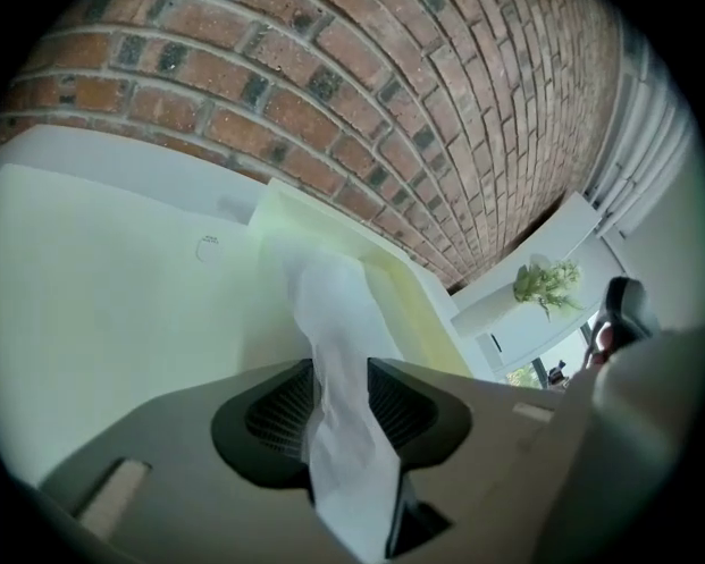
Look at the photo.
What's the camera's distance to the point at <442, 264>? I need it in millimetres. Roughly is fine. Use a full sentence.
The point at <442, 264> lies at roughly 801 mm from the camera.
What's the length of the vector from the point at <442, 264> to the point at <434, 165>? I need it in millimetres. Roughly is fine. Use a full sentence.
The distance from the point at <442, 264> to the point at <434, 165> is 583 mm.
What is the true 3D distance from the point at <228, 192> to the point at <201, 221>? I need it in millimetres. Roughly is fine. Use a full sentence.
From the point at <228, 192> to the point at <201, 221> it is 72 mm.
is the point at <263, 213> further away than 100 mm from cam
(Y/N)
Y
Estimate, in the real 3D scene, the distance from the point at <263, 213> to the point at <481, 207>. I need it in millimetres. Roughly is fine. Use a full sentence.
The direct distance between the point at <263, 213> and the point at <481, 207> works out to 685 mm.
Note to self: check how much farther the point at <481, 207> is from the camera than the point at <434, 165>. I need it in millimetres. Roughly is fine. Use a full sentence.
How much farther the point at <481, 207> is than the point at <434, 165> from the camera: 190 mm.
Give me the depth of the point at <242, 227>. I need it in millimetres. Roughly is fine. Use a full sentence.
The photo places the point at <242, 227> at a depth of 149 mm.
